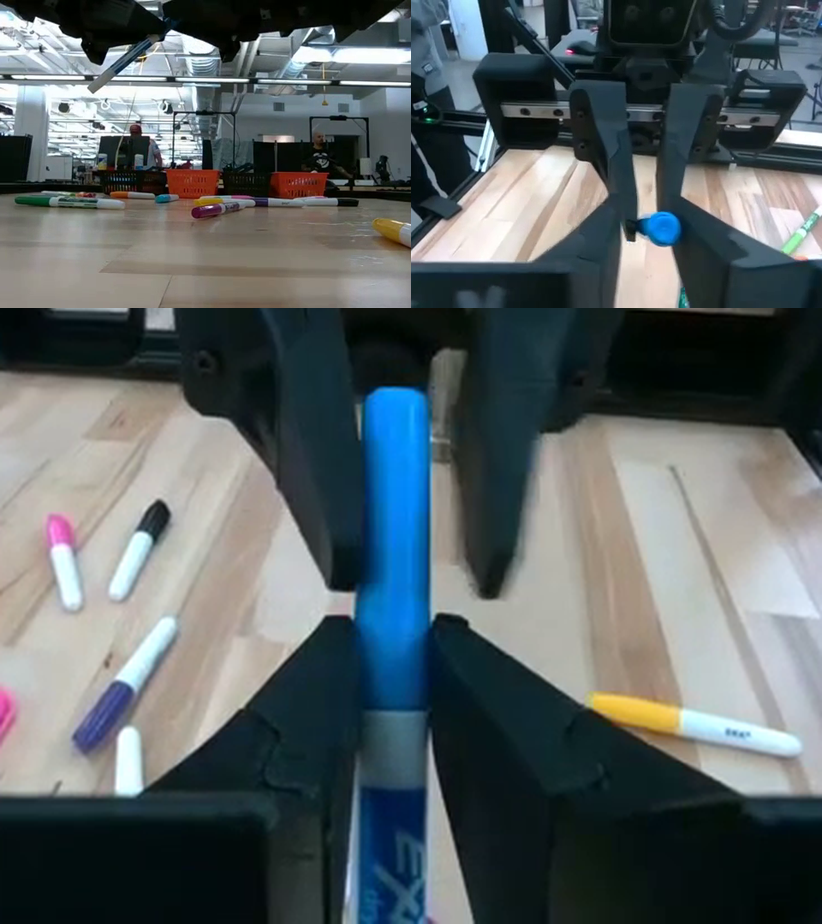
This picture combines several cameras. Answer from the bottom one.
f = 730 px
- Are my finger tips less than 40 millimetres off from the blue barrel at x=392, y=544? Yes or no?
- yes
